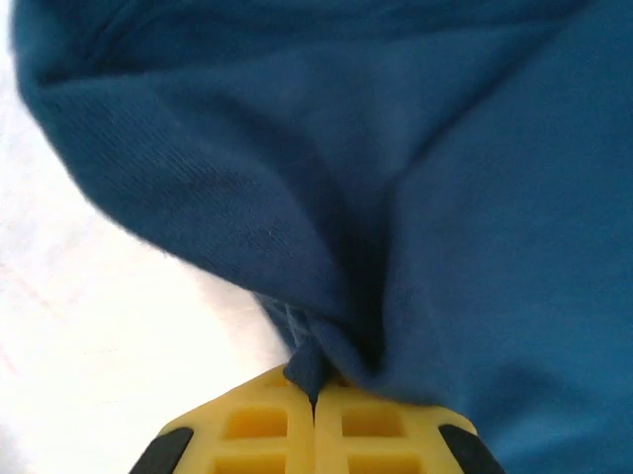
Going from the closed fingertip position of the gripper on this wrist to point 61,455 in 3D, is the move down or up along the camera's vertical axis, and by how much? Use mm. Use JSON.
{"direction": "down", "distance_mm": 34}

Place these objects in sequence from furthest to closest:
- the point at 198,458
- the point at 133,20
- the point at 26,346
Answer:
the point at 26,346
the point at 133,20
the point at 198,458

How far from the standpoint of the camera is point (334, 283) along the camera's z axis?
3.37 inches

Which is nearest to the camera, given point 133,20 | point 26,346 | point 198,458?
point 198,458

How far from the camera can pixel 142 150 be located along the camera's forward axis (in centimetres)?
6.7

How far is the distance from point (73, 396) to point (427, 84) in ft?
0.430

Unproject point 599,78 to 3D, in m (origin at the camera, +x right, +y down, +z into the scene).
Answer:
(0.070, -0.039, 0.094)

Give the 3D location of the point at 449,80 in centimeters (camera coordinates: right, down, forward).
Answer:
(3.3, -3.7, 9.1)

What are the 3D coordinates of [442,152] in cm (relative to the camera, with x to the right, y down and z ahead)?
(3.2, -2.1, 9.4)

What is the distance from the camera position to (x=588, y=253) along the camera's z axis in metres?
0.108

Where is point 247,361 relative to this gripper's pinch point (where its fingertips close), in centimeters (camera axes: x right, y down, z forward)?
(-2.0, 0.2, 2.4)

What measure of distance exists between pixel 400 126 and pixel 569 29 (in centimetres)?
4.6

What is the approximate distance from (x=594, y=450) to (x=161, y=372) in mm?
148

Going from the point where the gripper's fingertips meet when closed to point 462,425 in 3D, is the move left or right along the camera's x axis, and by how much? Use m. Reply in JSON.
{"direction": "right", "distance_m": 0.024}

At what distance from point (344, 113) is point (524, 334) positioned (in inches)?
3.27

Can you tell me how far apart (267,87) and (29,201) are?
0.066m

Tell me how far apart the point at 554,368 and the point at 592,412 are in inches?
1.04

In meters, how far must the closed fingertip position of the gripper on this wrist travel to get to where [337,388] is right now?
0.018

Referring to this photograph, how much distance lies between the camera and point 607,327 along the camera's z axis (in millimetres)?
116

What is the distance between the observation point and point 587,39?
0.091 meters

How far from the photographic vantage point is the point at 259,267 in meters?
0.077

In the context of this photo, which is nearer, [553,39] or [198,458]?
[198,458]

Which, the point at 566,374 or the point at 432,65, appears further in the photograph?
the point at 566,374

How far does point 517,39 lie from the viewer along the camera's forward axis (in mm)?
89

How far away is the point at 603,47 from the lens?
0.091 meters

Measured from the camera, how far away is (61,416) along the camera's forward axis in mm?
117
